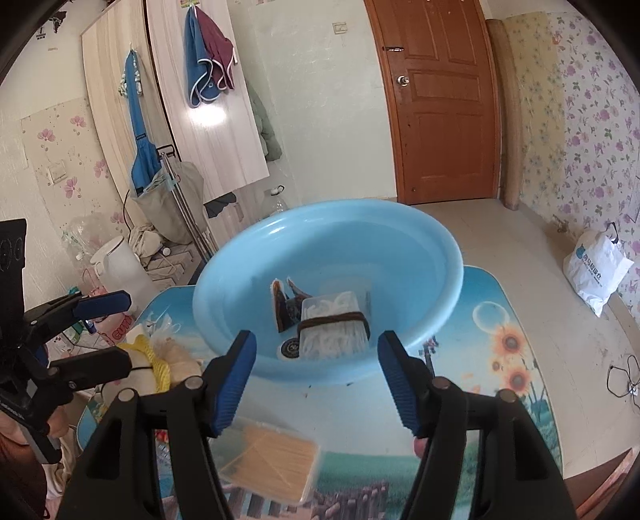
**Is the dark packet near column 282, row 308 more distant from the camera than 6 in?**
Yes.

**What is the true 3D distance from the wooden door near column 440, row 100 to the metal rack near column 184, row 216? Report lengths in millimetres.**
About 1572 mm.

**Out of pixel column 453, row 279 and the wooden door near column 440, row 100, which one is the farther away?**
The wooden door near column 440, row 100.

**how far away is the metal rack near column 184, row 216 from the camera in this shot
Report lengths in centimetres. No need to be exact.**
About 65 cm.

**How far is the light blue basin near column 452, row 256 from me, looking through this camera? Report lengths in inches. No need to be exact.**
About 7 in.

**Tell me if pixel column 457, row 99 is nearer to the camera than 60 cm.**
No.

